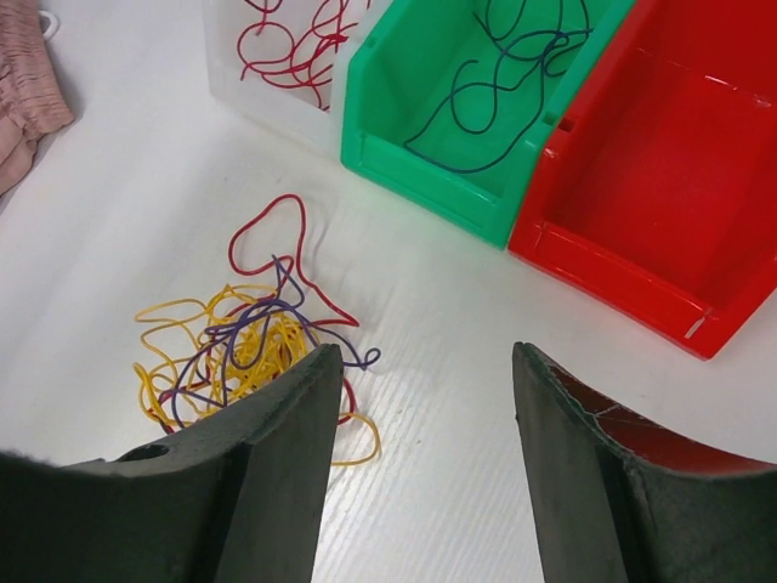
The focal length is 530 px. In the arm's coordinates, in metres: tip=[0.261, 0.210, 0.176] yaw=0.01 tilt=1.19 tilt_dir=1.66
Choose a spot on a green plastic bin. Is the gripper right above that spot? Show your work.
Green plastic bin: pixel (426, 37)
Going straight down, the gripper lands at: (485, 402)
Offset right in the picture ≈ -0.024 m
Offset up in the picture ≈ 0.218 m
Picture right, in the arm's axes = (cos(yaw), sin(yaw)) = (cos(0.01), sin(0.01)) = (1.000, 0.010)
Picture up, in the arm's axes = (-sin(yaw), cos(yaw)) = (-0.010, 1.000)
Move = offset right * picture right + offset up * picture up = -0.024 * (1.000, 0.010) + 0.218 * (-0.010, 1.000) = (-0.026, 0.218) m
Goal = tip + move = (0.261, 0.210) + (-0.026, 0.218) = (0.235, 0.428) m
Distance to move = sqrt((-0.026)^2 + 0.218^2) = 0.220 m
Lined up (within 0.02 m)? 0.220 >= 0.02, so no
